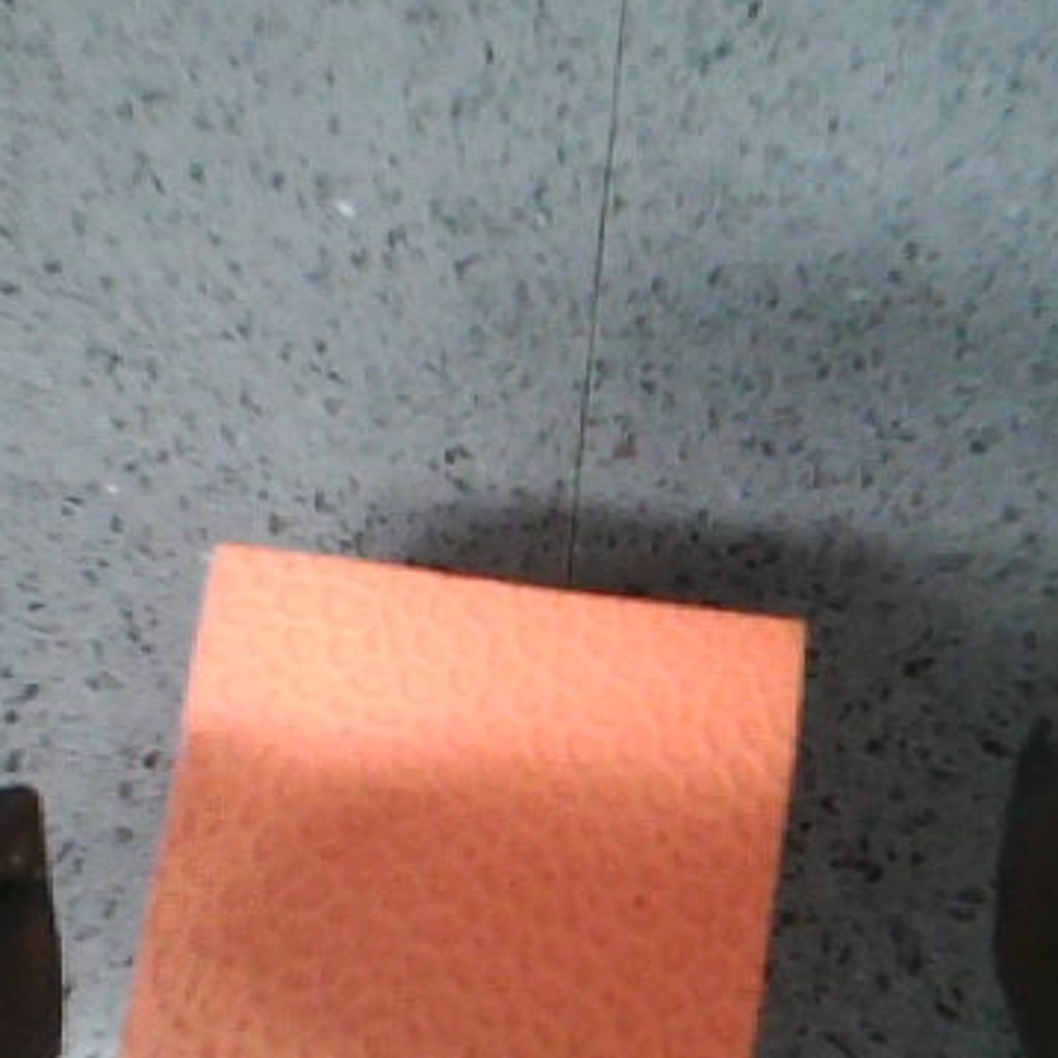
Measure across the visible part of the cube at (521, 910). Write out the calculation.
Real size ≈ 5.9 cm
Opposite edges: (159, 860), (766, 944)
Size in the image = √((766 - 159)² + (944 - 860)²) = 613 px
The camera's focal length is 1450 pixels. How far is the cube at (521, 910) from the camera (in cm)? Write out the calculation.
Distance from the camera = focal length × real size / size in the image = 1450 × 5.9 / 613 = 14.0 cm
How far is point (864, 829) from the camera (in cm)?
19.9
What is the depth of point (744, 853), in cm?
14.0
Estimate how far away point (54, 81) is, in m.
0.232
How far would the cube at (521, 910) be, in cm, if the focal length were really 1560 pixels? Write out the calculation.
Distance from the camera = focal length × real size / size in the image = 1560 × 5.9 / 613 = 15.0 cm
